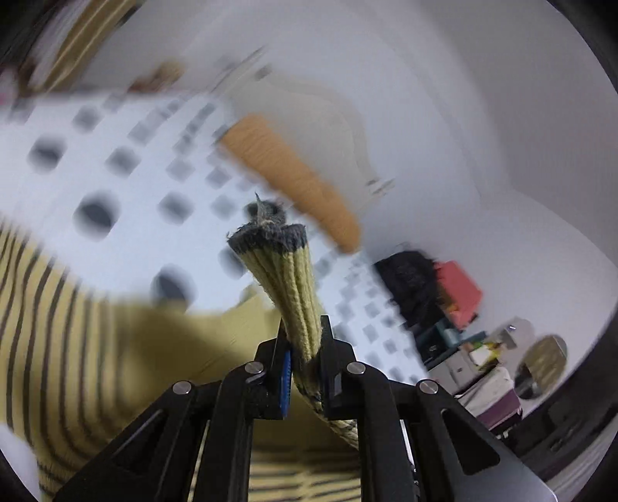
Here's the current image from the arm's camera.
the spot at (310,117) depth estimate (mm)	1345
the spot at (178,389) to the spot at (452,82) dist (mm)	2161
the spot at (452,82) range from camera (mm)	1191
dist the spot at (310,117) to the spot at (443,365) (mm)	1892
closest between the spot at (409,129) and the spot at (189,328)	spot at (189,328)
